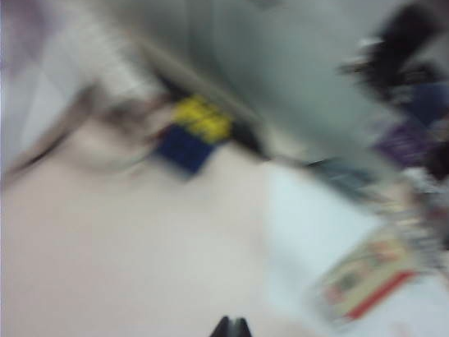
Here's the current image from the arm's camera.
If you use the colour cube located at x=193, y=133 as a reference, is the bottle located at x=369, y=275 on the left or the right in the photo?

right

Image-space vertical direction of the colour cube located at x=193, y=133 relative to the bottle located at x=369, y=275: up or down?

up

